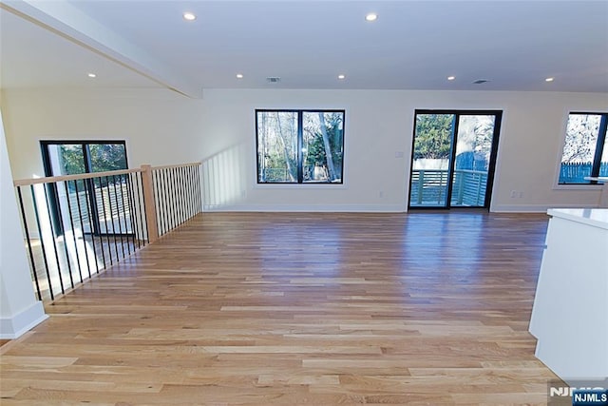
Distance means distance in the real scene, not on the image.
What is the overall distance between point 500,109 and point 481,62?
7.78 feet

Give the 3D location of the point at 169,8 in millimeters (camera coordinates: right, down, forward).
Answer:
(-1137, -1647, 2324)

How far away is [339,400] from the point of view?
1.37 metres

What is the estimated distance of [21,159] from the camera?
18.6ft

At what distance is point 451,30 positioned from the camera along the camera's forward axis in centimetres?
276

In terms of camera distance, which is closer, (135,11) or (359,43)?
(135,11)

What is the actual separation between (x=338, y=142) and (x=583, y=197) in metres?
5.34

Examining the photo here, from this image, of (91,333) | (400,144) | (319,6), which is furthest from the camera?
(400,144)

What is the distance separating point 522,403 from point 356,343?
2.81 ft

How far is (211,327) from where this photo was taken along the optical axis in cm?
194

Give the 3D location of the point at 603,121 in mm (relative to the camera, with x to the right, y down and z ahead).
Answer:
(6168, -1681, 5656)

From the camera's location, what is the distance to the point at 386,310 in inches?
85.1

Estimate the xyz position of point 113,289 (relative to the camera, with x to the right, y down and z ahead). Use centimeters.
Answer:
(-171, 78, 247)

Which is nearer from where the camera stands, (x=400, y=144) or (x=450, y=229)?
(x=450, y=229)

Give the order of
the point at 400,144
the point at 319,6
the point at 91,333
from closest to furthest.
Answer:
the point at 91,333, the point at 319,6, the point at 400,144

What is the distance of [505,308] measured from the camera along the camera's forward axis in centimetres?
221

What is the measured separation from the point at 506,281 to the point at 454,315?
99 cm

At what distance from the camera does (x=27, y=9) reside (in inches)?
76.9

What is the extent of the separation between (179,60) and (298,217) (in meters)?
3.10

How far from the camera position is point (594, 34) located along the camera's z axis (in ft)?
9.22

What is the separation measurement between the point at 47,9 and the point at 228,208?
13.3 feet

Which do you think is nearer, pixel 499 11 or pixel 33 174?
pixel 499 11

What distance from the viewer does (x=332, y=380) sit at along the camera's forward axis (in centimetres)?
149
